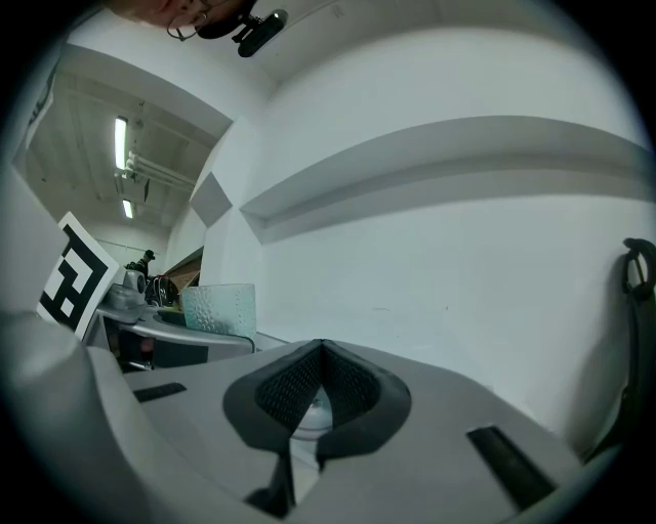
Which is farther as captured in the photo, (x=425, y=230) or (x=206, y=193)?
(x=206, y=193)

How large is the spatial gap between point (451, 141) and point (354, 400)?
56.2 cm

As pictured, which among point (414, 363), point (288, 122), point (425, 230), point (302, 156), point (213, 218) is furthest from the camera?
point (213, 218)

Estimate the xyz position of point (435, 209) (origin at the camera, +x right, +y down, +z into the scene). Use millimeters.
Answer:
(299, -149, 368)

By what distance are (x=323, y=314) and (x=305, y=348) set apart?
422 mm

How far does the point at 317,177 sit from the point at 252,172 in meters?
0.405

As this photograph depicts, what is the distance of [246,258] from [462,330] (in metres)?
0.828

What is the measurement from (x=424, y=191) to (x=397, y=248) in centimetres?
19.3

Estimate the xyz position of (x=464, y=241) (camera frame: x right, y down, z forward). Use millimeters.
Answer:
(349, -55, 316)

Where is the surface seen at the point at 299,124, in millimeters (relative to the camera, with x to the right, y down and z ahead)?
(-120, -602, 535)

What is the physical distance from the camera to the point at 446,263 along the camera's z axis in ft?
1.098

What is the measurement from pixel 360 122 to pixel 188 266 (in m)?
2.290

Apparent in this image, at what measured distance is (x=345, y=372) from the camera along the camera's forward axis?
7.6cm

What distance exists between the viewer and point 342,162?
16.58 inches

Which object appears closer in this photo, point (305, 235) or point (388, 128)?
point (388, 128)

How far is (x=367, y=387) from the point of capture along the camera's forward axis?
60 millimetres

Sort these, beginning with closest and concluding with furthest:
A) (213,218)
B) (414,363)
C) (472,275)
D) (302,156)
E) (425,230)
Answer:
(414,363) < (472,275) < (425,230) < (302,156) < (213,218)

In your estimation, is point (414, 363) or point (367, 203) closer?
point (414, 363)

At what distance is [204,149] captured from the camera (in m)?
1.529

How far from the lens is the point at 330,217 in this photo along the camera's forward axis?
1.821 ft

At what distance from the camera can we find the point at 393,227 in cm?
42.7

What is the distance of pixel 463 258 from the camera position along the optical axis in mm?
312

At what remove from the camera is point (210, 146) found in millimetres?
1526
